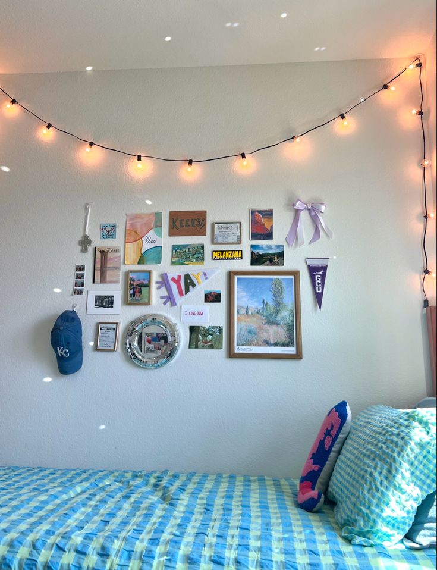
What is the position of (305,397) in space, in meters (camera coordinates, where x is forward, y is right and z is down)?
(2.07, 0.42, 0.54)

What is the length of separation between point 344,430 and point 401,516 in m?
0.38

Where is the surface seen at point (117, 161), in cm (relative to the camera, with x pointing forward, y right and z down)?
(236, -56, -68)

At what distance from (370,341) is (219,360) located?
742 mm

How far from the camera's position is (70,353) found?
2.15 metres

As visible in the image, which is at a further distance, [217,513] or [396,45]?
[396,45]

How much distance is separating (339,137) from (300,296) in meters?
0.86

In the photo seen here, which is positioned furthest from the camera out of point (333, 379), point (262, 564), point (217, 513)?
point (333, 379)

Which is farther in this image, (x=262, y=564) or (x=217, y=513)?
(x=217, y=513)

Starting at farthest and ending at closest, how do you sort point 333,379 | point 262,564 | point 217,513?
point 333,379 > point 217,513 > point 262,564

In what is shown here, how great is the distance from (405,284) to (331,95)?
1.07 m

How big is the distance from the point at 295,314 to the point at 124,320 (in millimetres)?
872

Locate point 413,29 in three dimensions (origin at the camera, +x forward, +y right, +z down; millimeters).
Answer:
(2064, 936, -1226)

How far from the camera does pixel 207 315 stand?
2172 millimetres

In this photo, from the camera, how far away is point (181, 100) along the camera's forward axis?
237 centimetres

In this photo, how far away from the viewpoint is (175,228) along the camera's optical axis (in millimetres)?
2254

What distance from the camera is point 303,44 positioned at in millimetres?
2191

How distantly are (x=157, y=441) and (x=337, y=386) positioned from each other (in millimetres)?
920

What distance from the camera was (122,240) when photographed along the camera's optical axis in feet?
7.50

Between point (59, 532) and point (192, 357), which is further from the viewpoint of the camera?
point (192, 357)

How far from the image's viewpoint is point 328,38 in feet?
7.05

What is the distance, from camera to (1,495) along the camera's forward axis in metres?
1.60

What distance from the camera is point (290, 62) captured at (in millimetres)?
2334
